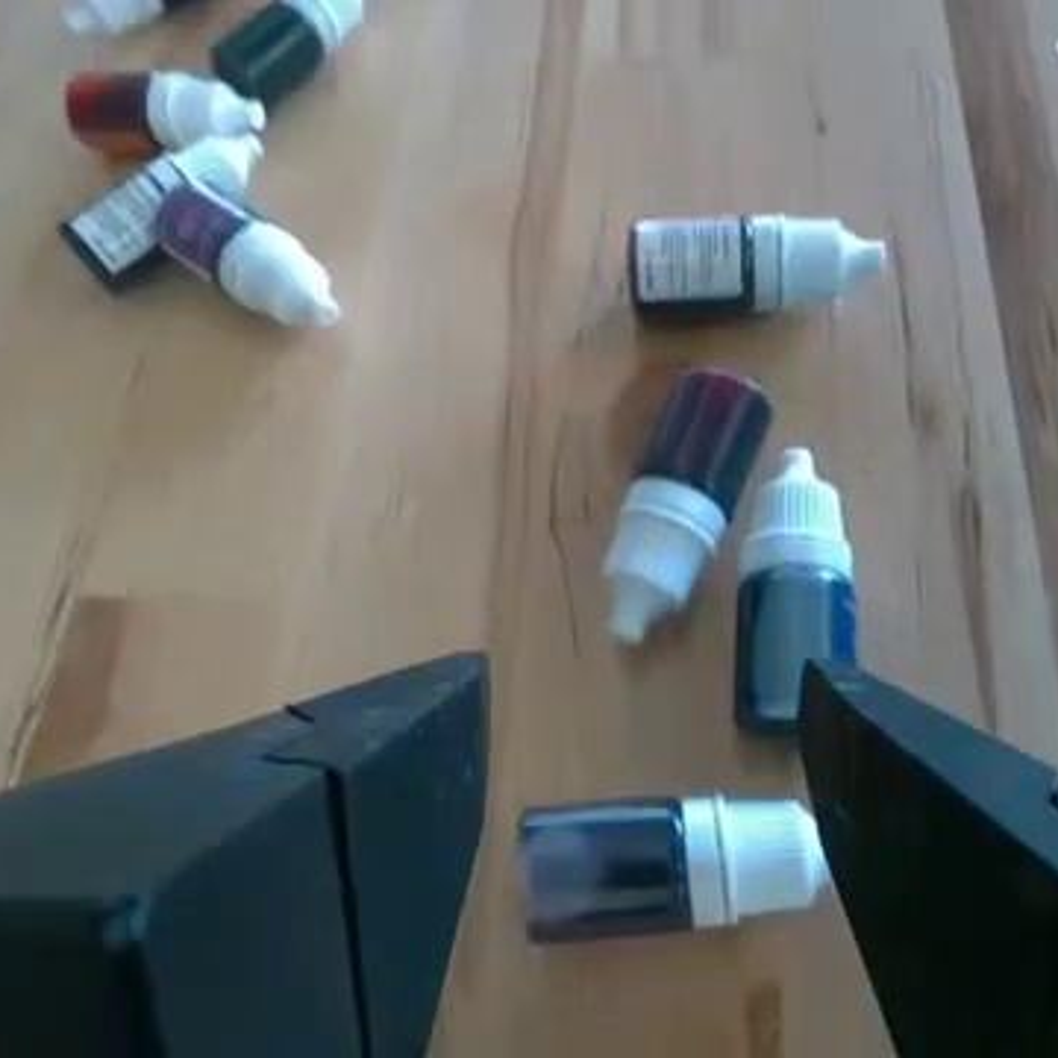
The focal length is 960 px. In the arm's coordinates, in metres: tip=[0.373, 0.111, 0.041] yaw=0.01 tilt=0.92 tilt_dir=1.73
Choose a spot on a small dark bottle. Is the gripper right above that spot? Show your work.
Small dark bottle: at (265, 60)
Going straight down, the gripper lands at: (686, 778)
Offset right in the picture ≈ -0.091 m
Offset up in the picture ≈ 0.181 m
Picture right, in the arm's axes = (cos(yaw), sin(yaw)) = (cos(0.01), sin(0.01)) = (1.000, 0.010)
Picture up, in the arm's axes = (-sin(yaw), cos(yaw)) = (-0.010, 1.000)
Move = offset right × picture right + offset up × picture up = -0.091 × (1.000, 0.010) + 0.181 × (-0.010, 1.000) = (-0.093, 0.180) m
Goal = tip + move = (0.373, 0.111) + (-0.093, 0.180) = (0.280, 0.291) m
Length of the move = √((-0.093)² + 0.180²) = 0.203 m
Lined up (within 0.02 m)? 0.203 ≥ 0.02, so no
